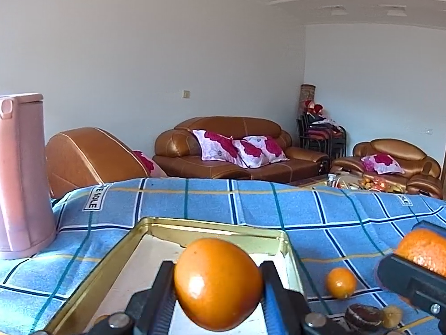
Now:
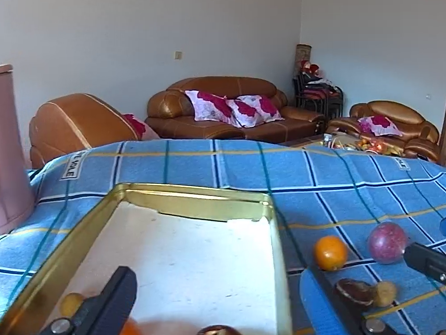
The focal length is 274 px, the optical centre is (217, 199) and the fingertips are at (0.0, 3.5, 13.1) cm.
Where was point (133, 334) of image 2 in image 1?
out of view
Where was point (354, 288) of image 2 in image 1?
[364, 311]
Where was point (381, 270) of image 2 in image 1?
[387, 297]
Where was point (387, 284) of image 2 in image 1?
[393, 308]
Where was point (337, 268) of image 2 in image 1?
[348, 296]
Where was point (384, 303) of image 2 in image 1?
[391, 324]
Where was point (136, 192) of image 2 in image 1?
[160, 227]
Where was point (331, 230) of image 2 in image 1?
[340, 263]
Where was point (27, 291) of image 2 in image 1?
[64, 309]
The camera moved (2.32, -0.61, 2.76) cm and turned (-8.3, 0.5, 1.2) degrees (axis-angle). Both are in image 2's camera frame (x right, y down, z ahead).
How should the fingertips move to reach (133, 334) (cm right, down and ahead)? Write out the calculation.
In image 1: out of view, so can't triangulate
Depth ≈ 16.5 cm
Right of the camera ≈ -5.7 cm
Down from the camera ≈ 9.2 cm
From the fingertips = (right, down, depth) - fingertips = (-5.7, 9.2, 16.5) - (0.0, 3.5, 13.1) = (-5.7, 5.7, 3.4) cm
If I closed now, would that point be between the fingertips? no
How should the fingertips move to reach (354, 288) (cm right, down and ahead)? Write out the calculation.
In image 1: (364, 311)
Lens distortion: too large to triangulate
Depth ≈ 21.0 cm
Right of the camera ≈ 12.1 cm
Down from the camera ≈ 7.8 cm
From the fingertips = (right, down, depth) - fingertips = (12.1, 7.8, 21.0) - (0.0, 3.5, 13.1) = (12.1, 4.3, 7.9) cm
If I closed now, would that point be between the fingertips? no
